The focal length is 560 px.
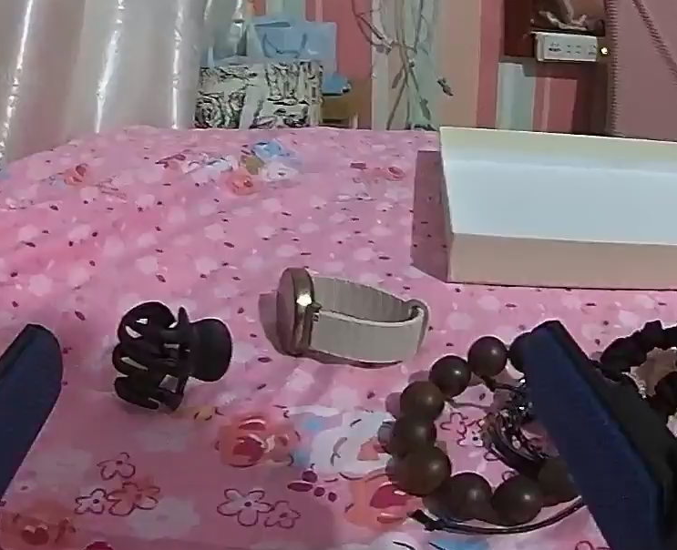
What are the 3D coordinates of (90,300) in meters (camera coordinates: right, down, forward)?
(-0.141, 0.018, 0.301)

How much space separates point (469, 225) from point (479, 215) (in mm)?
21

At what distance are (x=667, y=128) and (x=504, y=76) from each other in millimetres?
395

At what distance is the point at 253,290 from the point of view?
1.084 feet

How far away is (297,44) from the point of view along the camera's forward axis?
1.106m

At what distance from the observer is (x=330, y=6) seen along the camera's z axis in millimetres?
1141

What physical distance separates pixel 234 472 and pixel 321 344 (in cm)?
8.2

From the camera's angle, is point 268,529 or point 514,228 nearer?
point 268,529

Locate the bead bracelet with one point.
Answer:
(450, 440)

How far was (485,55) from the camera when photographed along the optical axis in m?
1.154

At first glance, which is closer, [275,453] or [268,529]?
[268,529]

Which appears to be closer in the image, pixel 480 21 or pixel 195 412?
pixel 195 412

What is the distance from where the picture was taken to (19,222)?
374mm

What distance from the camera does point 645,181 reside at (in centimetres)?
49.4

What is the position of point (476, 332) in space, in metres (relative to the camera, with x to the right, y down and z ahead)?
(0.075, 0.033, 0.299)

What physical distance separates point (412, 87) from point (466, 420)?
107.9 centimetres

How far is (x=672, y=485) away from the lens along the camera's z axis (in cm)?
6.5

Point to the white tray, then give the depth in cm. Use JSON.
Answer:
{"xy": [610, 221], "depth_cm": 41.6}

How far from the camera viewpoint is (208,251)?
366mm
